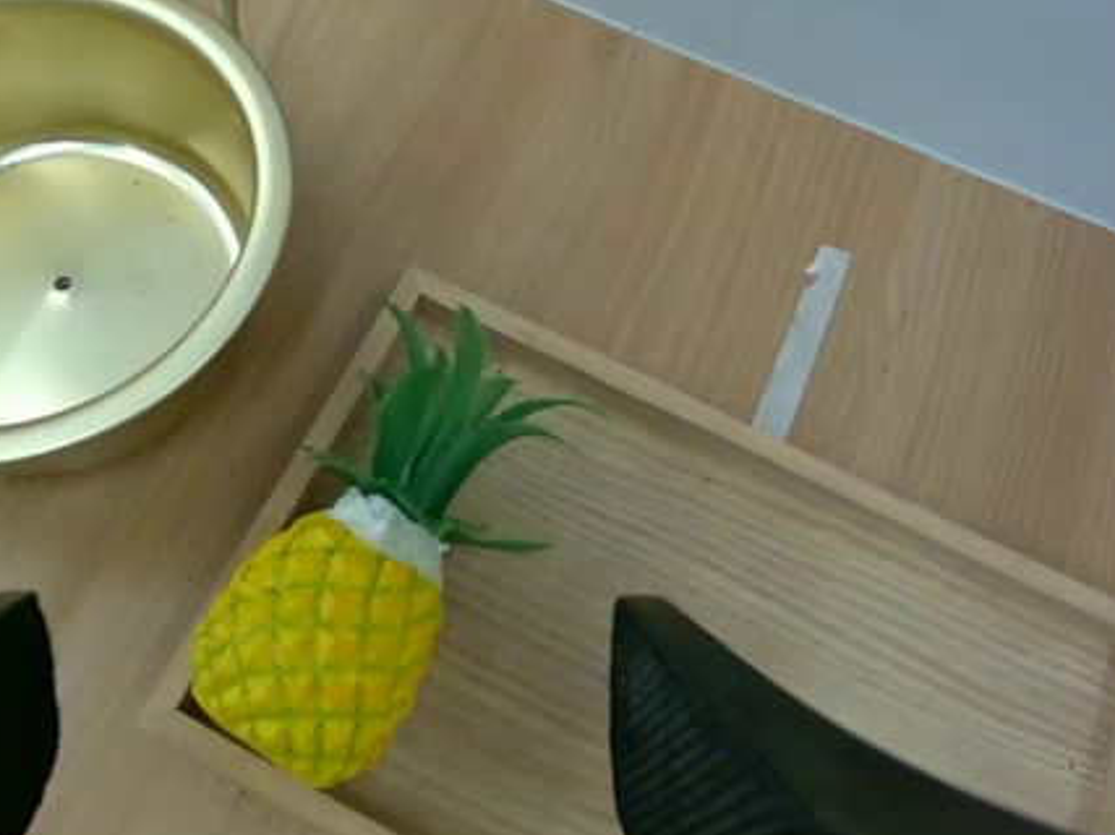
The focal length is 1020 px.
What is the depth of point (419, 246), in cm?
36.4
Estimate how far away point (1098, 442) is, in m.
0.345
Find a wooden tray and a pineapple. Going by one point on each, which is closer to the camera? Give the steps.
Wooden tray: at (1004, 677), depth ≈ 30.2 cm
Pineapple: at (319, 637), depth ≈ 24.4 cm
Depths: 24.4 < 30.2
Closer: pineapple
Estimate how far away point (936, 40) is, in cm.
36.5
